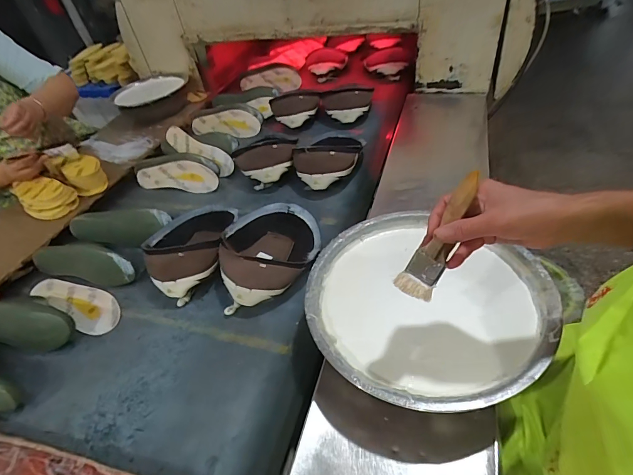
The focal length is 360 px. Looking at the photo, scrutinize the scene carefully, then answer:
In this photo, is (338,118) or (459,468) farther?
(338,118)

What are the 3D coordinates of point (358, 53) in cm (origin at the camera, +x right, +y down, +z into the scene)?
(14.7, -64.1, 123.9)

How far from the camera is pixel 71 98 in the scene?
101.7 cm

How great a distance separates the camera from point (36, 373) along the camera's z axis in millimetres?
625

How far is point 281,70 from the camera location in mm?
1285

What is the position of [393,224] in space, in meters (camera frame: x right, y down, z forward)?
(0.132, -0.023, 0.612)

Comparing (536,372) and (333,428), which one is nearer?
(536,372)

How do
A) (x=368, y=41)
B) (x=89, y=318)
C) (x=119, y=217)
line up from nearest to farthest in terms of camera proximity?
(x=89, y=318), (x=119, y=217), (x=368, y=41)

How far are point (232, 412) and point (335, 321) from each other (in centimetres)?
21.0

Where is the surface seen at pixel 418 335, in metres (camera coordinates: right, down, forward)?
(0.138, 0.132, 0.479)

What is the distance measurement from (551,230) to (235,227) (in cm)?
54.9

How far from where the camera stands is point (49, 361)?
0.641 m

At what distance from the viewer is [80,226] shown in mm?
846

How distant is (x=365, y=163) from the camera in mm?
936

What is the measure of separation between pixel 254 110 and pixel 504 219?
96.9 cm

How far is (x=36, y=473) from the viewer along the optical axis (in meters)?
0.470

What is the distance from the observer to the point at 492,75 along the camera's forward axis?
3.199 ft

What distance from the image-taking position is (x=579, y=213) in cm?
32.2

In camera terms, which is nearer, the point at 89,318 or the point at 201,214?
the point at 89,318

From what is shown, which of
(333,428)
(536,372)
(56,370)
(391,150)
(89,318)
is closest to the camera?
(536,372)

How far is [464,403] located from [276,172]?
0.640 m

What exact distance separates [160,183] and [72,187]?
221mm

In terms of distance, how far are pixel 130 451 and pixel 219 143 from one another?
78.3cm
